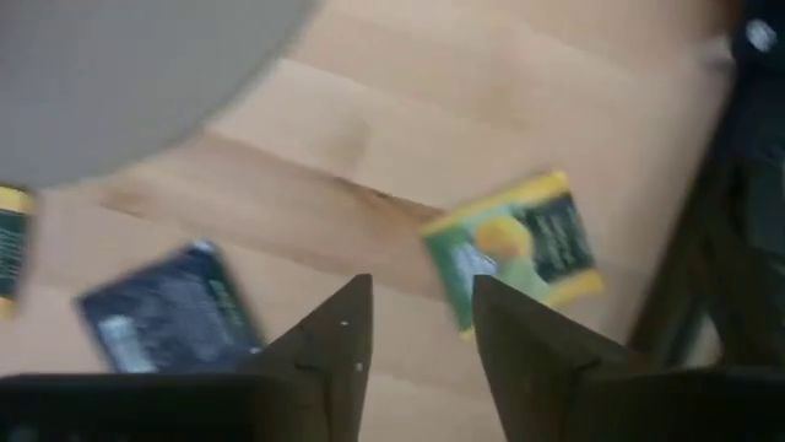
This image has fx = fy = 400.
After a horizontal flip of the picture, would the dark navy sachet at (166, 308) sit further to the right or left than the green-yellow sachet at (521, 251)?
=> Right
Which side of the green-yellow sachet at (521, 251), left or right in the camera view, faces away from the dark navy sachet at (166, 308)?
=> Right
